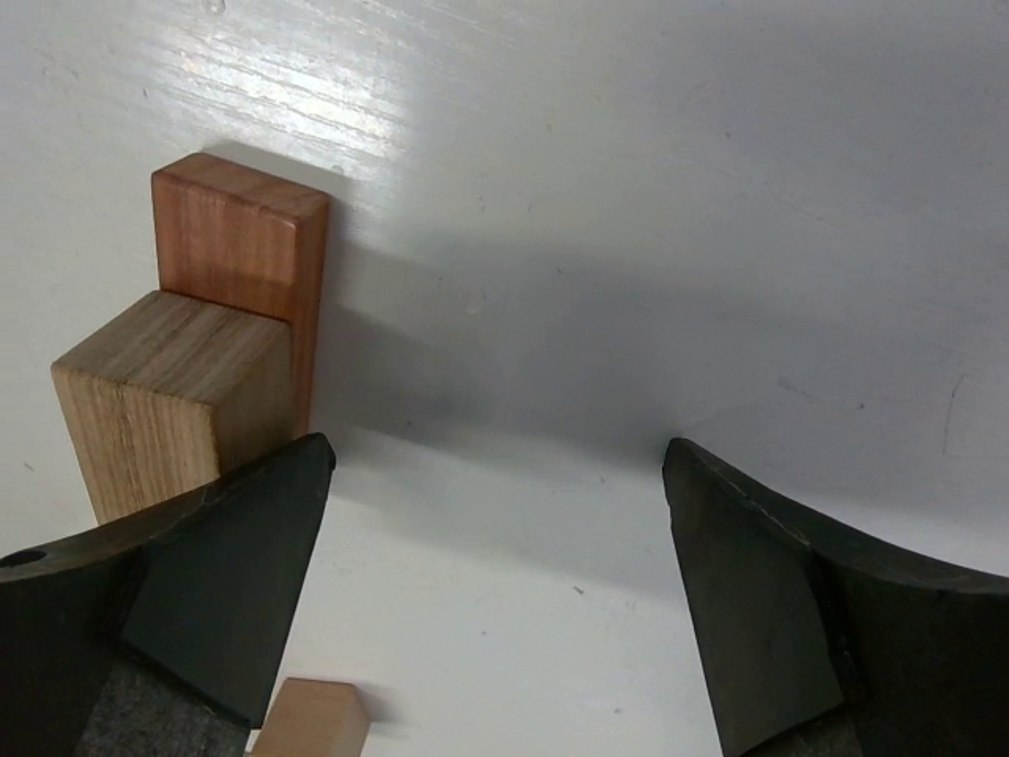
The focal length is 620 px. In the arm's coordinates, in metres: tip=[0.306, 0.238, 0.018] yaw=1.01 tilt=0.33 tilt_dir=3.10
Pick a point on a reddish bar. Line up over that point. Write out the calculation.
Reddish bar: pixel (246, 237)
Spot straight below the gripper: (500, 435)
Offset right in the image ≈ -0.044 m
Offset up in the image ≈ 0.055 m
Image right, in the arm's axes = (cos(yaw), sin(yaw)) = (cos(1.01), sin(1.01)) = (0.532, 0.847)
Image up, in the arm's axes = (-sin(yaw), cos(yaw)) = (-0.847, 0.532)
Move = offset right × image right + offset up × image up = -0.044 × (0.532, 0.847) + 0.055 × (-0.847, 0.532) = (-0.070, -0.008) m
Goal = tip + move = (0.306, 0.238) + (-0.070, -0.008) = (0.236, 0.230) m
Length of the move = √((-0.070)² + (-0.008)²) = 0.070 m
Lined up before moving (within 0.02 m)? 0.070 ≥ 0.02, so no
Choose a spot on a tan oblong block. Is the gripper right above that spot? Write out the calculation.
Tan oblong block: pixel (174, 396)
Spot straight below the gripper: (500, 435)
Offset right in the image ≈ -0.046 m
Offset up in the image ≈ 0.039 m
Image right, in the arm's axes = (cos(yaw), sin(yaw)) = (cos(1.01), sin(1.01)) = (0.532, 0.847)
Image up, in the arm's axes = (-sin(yaw), cos(yaw)) = (-0.847, 0.532)
Move = offset right × image right + offset up × image up = -0.046 × (0.532, 0.847) + 0.039 × (-0.847, 0.532) = (-0.058, -0.018) m
Goal = tip + move = (0.306, 0.238) + (-0.058, -0.018) = (0.248, 0.220) m
Length of the move = √((-0.058)² + (-0.018)²) = 0.061 m
Lined up (within 0.02 m)? 0.061 ≥ 0.02, so no
